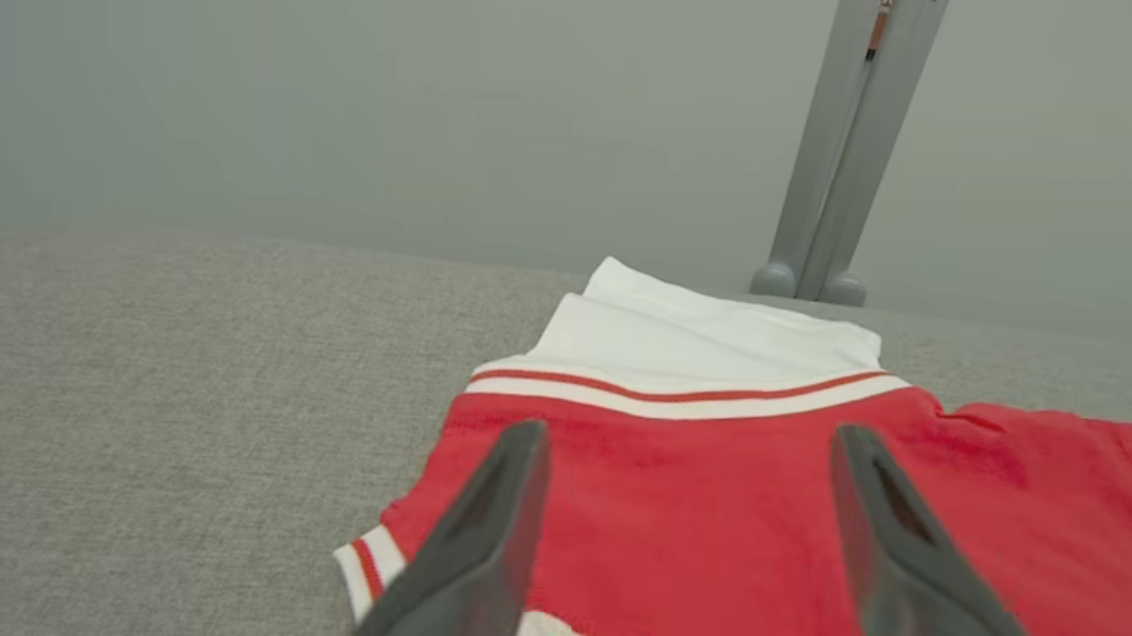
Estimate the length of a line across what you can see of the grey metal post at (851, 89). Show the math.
Actual size: about 7.6 cm
Edges: (818, 79), (908, 106)
Size in the image = sqrt((908 - 818)^2 + (106 - 79)^2) = 94 px
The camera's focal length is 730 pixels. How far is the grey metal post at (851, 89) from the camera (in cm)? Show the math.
Depth = focal length * actual size / size in the image = 730 * 7.6 / 94 = 59.0 cm
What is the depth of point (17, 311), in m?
0.250
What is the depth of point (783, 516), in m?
0.217
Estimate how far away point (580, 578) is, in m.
0.190
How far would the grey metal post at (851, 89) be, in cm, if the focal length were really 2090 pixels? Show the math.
Depth = focal length * actual size / size in the image = 2090 * 7.6 / 94 = 169.0 cm
